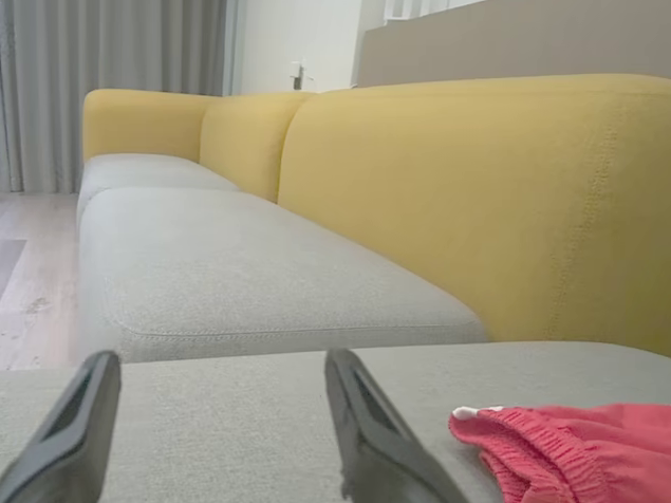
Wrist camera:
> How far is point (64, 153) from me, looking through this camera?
3283 mm
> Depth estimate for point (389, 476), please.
75 mm
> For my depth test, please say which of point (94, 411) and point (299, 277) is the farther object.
Point (299, 277)
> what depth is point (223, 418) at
328 mm
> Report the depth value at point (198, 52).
3551 mm
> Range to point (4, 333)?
1197 mm
